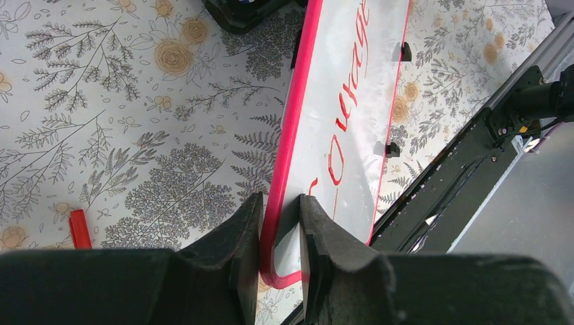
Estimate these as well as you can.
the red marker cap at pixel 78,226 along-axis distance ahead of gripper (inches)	2.1
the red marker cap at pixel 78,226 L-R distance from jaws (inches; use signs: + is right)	-8.0
